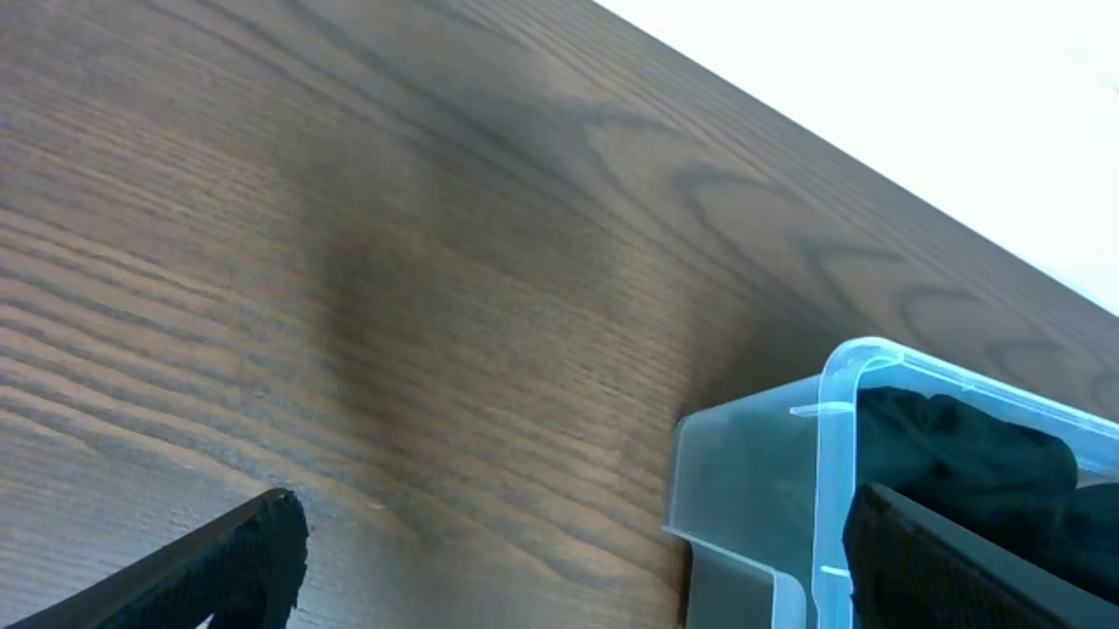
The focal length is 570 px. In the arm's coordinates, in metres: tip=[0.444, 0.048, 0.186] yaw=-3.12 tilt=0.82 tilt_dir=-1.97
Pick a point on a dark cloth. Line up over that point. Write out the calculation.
Dark cloth: pixel (969, 463)
Going straight down, the gripper lands at: (394, 489)
Gap right in the image ≈ 0.228 m
Gap up in the image ≈ 0.013 m
Image right, in the arm's axes = (cos(yaw), sin(yaw)) = (cos(-3.12), sin(-3.12)) = (-1.000, -0.022)
Image up, in the arm's axes = (-sin(yaw), cos(yaw)) = (0.022, -1.000)
Move = gap right * image right + gap up * image up = 0.228 * (-1.000, -0.022) + 0.013 * (0.022, -1.000) = (-0.228, -0.018) m
Target = tip + move = (0.444, 0.048) + (-0.228, -0.018) = (0.216, 0.030) m
Length of the move = sqrt((-0.228)^2 + (-0.018)^2) = 0.229 m
Lined up before moving (within 0.02 m)? 0.229 >= 0.02, so no
